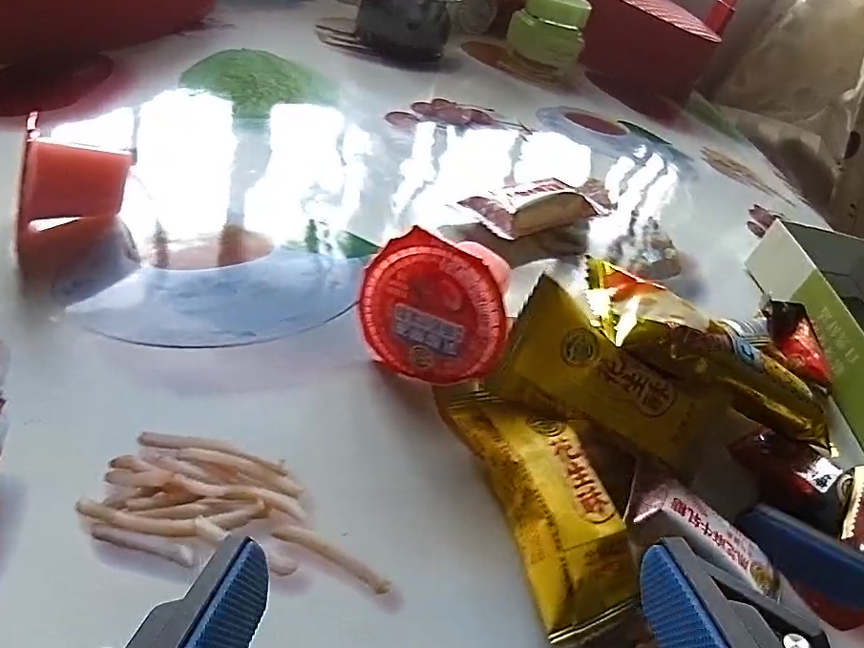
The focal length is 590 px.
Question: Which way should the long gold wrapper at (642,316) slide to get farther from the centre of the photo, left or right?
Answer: right

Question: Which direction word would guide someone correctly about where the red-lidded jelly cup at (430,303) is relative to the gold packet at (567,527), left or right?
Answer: left

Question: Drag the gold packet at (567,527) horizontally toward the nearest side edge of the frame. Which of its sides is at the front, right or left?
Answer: right

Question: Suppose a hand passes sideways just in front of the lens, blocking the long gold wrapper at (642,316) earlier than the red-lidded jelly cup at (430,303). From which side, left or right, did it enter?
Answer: right

